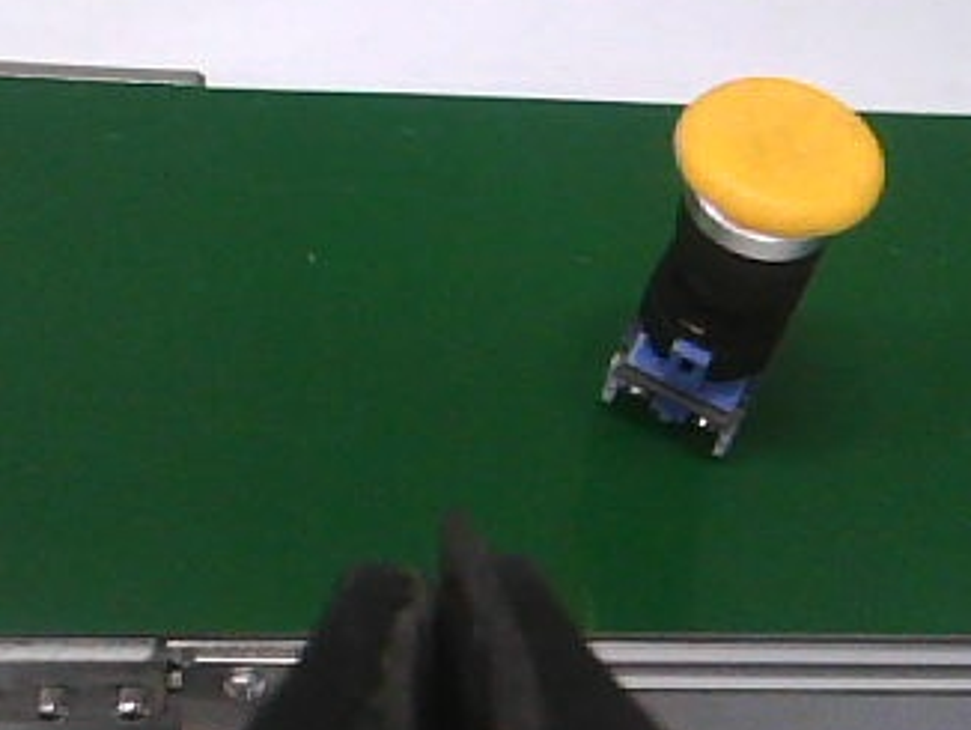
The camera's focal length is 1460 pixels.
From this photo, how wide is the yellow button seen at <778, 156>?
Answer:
About 3.7 centimetres.
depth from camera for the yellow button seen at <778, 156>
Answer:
About 26.6 centimetres.
